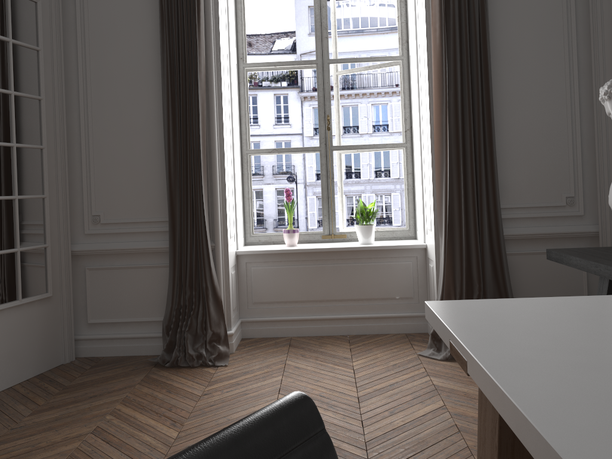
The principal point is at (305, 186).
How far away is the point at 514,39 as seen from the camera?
12.3 ft

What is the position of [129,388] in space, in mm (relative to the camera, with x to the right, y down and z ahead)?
(-1052, 1208, 3158)

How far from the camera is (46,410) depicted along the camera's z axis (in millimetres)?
2876

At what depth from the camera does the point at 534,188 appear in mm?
3743

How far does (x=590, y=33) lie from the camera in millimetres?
3636

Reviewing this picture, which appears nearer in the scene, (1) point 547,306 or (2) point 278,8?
(1) point 547,306

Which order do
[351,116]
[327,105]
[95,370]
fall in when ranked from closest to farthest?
[95,370] → [327,105] → [351,116]

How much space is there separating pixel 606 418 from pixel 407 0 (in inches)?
159

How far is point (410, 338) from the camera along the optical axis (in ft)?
13.0

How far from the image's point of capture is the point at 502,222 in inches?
148

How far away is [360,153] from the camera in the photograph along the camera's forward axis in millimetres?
7311

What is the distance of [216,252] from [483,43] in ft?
7.76

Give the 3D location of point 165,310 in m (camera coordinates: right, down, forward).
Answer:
(-1.00, 0.88, 3.75)

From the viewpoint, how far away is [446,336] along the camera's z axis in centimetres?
150

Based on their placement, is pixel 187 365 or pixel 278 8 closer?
pixel 187 365

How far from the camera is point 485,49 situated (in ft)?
11.9

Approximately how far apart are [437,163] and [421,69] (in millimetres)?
802

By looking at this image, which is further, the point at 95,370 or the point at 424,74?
the point at 424,74

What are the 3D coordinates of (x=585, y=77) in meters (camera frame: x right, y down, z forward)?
(1.97, -0.77, 3.73)

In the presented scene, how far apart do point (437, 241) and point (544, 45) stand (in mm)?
1582

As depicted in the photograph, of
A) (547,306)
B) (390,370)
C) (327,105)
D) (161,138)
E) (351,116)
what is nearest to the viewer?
(547,306)

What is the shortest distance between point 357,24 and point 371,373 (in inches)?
209

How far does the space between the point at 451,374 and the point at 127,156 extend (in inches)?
104
